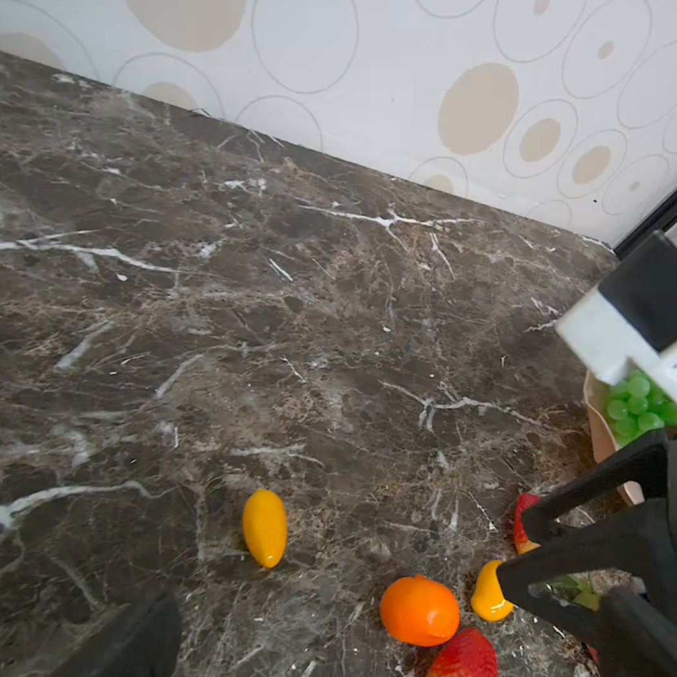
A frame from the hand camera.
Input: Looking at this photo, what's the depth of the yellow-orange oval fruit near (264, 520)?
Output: Around 9.2 in
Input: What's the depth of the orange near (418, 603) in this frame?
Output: Around 9.2 in
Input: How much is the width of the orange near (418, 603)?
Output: Around 1.7 in
